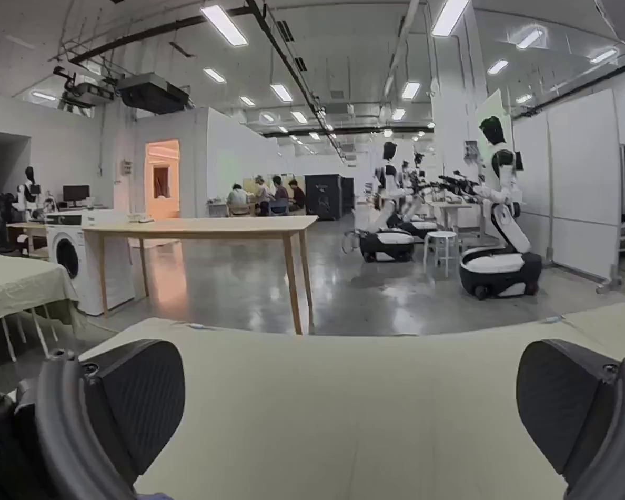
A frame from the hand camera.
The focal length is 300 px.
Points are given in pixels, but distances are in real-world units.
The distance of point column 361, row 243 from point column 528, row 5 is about 21.2 ft.
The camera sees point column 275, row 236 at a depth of 5.7 ft.
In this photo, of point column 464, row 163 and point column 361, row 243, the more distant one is point column 464, row 163.
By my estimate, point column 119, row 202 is 21.7 ft from the camera.
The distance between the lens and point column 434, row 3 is 14.3 ft.
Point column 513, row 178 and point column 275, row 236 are 6.1 ft apart.
